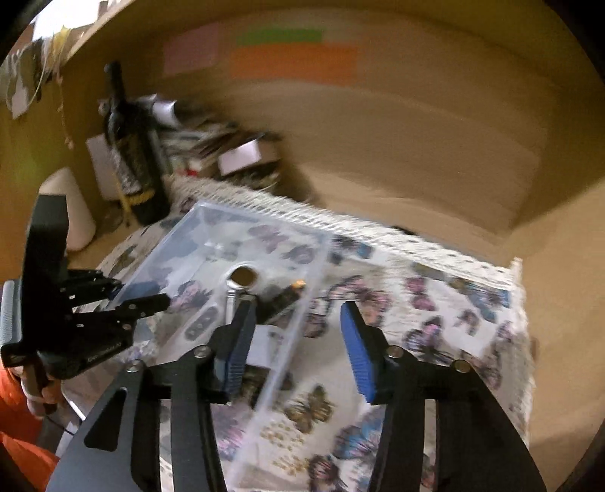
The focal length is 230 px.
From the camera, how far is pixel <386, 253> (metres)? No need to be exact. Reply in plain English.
Pixel <386, 253> lies at roughly 0.31 m from the camera.
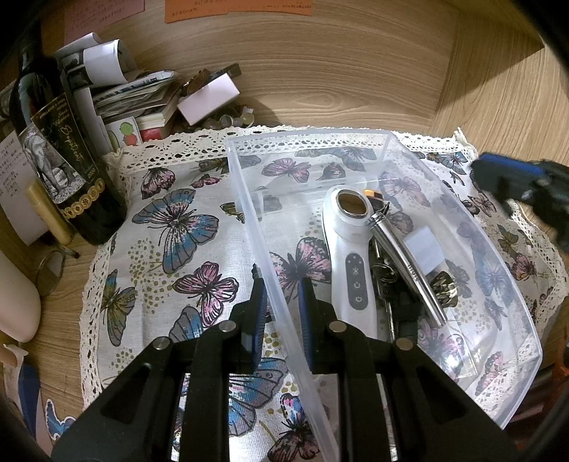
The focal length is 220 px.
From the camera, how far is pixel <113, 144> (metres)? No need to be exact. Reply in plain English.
Pixel <113, 144> lies at roughly 0.17 m from the camera.
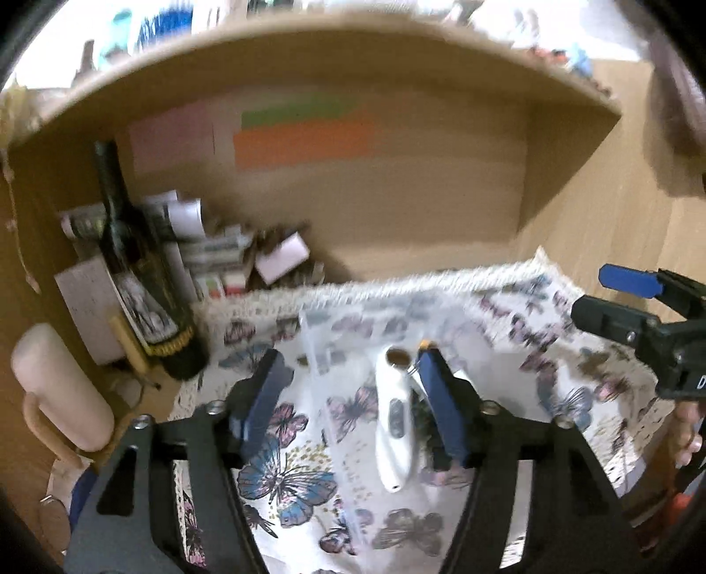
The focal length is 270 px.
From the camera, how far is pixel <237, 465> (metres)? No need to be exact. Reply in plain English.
Pixel <237, 465> lies at roughly 0.06 m from the camera.
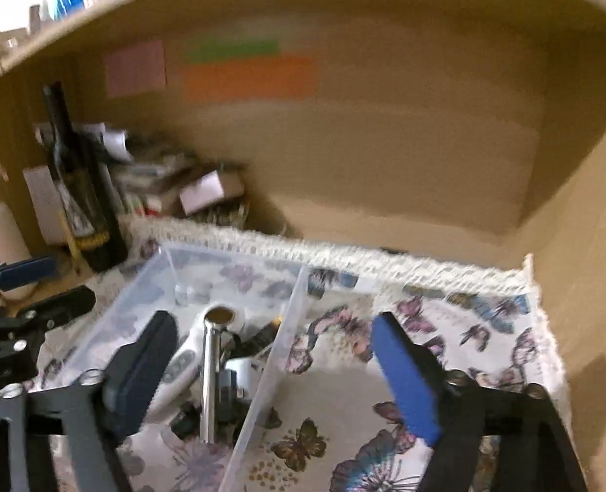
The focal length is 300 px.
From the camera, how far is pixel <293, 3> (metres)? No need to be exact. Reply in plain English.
Pixel <293, 3> lies at roughly 0.26 m from the camera.
